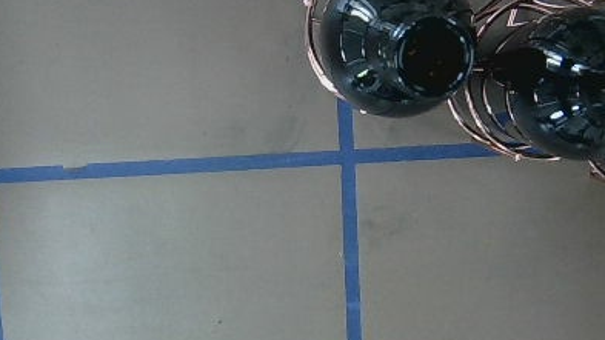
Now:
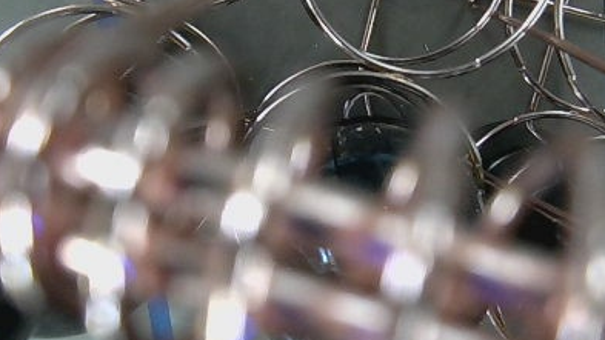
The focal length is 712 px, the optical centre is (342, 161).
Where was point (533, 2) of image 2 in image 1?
out of view
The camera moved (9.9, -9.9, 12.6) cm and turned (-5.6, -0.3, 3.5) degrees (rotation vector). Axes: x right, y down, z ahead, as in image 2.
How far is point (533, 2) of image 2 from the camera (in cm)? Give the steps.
Match in image 1: out of view, so can't triangulate
Estimated depth ≈ 33.3 cm
